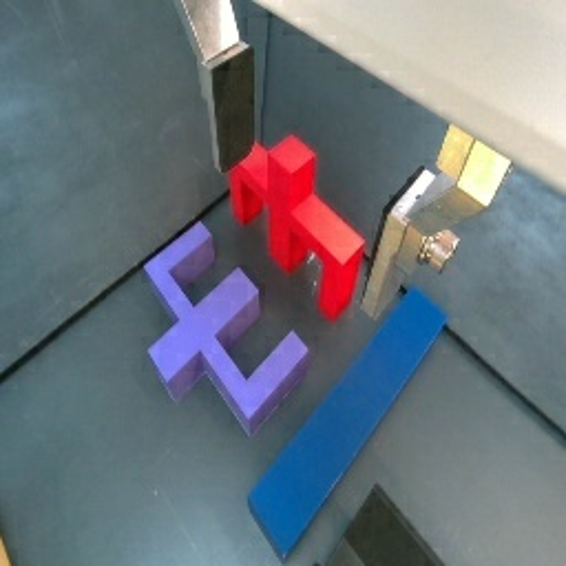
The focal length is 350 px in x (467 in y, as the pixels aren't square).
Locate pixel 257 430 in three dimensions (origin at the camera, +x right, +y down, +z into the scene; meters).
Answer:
(-0.016, 0.092, 0.292)

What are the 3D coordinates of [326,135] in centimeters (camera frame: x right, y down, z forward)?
(5.7, -12.9, 39.6)

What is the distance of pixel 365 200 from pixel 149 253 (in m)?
0.24

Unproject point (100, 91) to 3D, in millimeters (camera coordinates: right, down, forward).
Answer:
(-173, -143, 337)

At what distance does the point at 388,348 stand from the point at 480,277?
112mm

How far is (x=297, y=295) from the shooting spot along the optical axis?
35.7 centimetres

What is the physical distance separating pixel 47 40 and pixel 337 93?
0.28 metres

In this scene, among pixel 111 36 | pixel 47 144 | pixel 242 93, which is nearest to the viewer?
pixel 242 93

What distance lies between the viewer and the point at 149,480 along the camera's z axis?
0.27 metres

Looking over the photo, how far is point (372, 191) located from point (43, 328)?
0.34 m

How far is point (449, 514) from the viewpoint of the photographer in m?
0.26

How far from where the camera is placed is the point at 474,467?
279 millimetres

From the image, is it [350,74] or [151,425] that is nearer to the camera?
[151,425]

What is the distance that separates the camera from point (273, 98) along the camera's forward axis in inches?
17.40

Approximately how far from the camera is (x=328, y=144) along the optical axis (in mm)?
396

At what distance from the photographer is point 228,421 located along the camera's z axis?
0.30m

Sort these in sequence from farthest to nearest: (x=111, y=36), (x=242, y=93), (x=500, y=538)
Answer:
(x=111, y=36)
(x=500, y=538)
(x=242, y=93)

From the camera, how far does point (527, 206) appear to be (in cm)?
30.3

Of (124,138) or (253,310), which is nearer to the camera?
(253,310)

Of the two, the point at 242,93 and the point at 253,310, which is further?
the point at 253,310

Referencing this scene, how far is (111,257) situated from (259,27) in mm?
274

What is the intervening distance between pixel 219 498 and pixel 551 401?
0.28 meters

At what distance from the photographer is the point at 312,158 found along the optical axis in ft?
0.99
